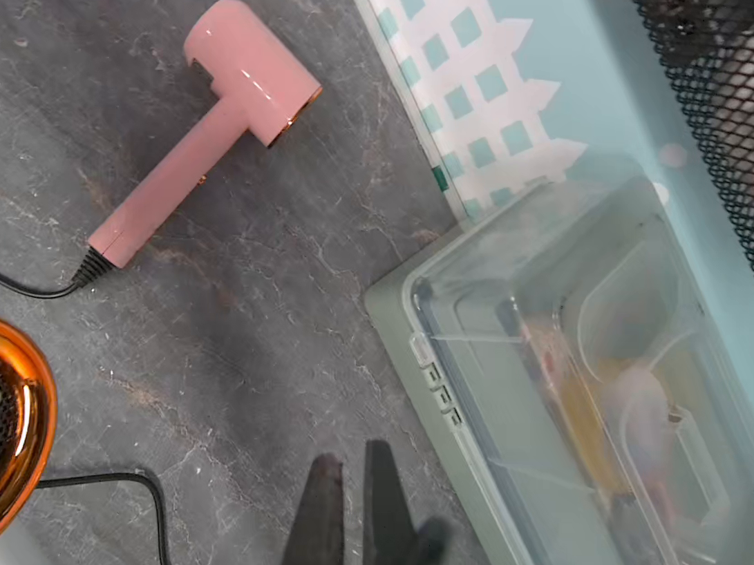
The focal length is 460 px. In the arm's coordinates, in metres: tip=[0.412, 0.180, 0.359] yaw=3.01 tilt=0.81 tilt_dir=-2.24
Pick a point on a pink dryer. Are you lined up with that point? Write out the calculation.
Pink dryer: at (233, 115)
Where the gripper would land if lowered straight down: (151, 370)
Error right in the image ≈ 0.045 m
Error up in the image ≈ 0.205 m
Image right, in the arm's axes = (cos(yaw), sin(yaw)) = (cos(3.01), sin(3.01)) = (-0.991, 0.131)
Image up, in the arm's axes = (-sin(yaw), cos(yaw)) = (-0.131, -0.991)
Move = error right × image right + error up × image up = 0.045 × (-0.991, 0.131) + 0.205 × (-0.131, -0.991) = (-0.071, -0.197) m
Target = tip + move = (0.412, 0.180) + (-0.071, -0.197) = (0.341, -0.017) m
Length of the move = √((-0.071)² + (-0.197)²) = 0.209 m
Lined up (within 0.02 m)? 0.209 ≥ 0.02, so no
